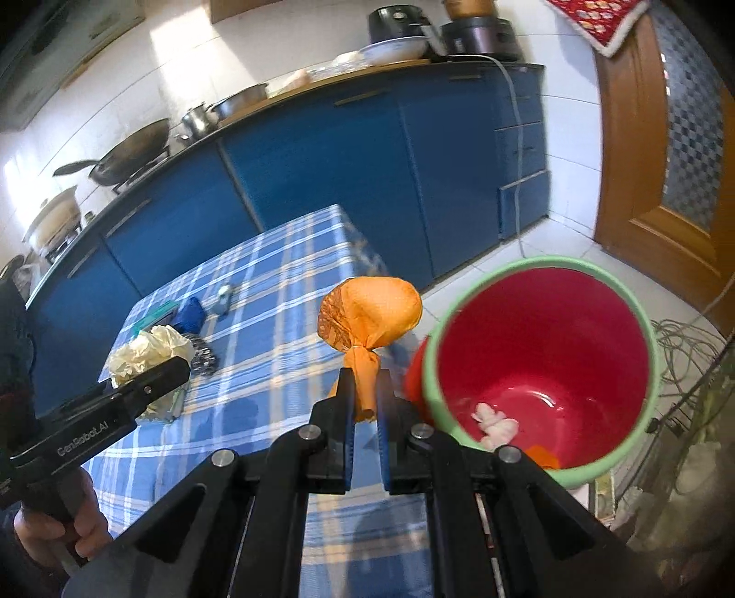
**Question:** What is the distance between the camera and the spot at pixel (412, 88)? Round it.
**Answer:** 0.61 metres

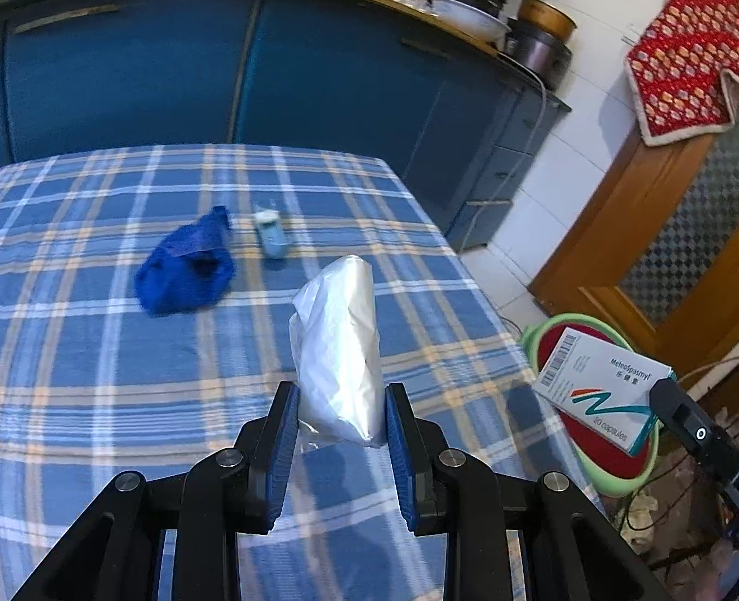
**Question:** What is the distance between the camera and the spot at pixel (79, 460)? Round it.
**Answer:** 0.12 metres

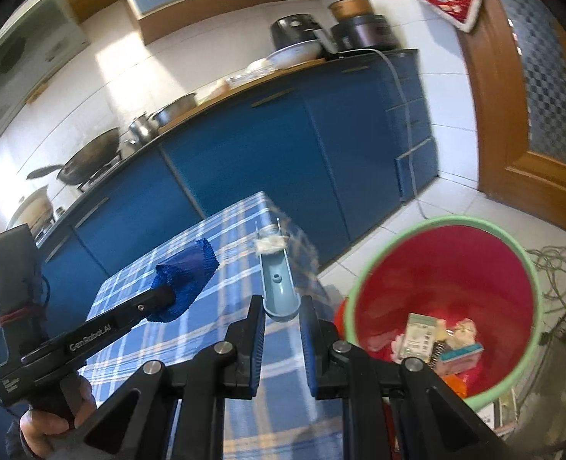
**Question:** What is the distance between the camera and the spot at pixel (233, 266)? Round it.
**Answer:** 0.35 metres

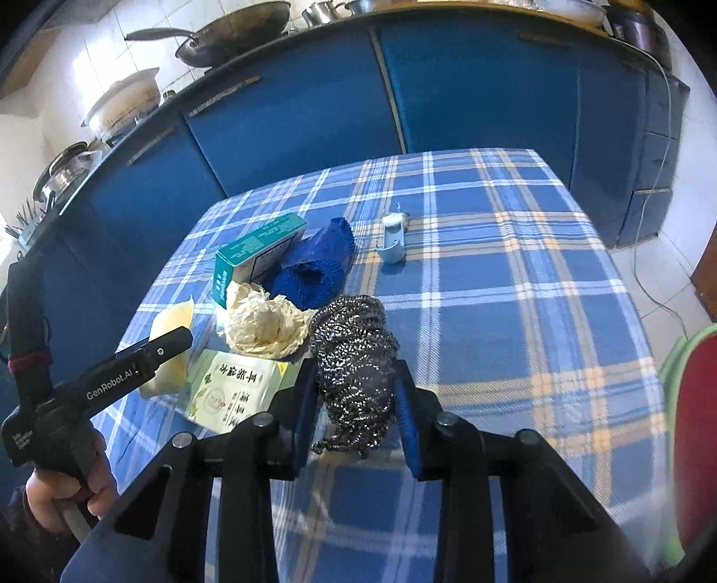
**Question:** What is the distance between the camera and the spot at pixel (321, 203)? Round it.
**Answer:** 0.32 metres

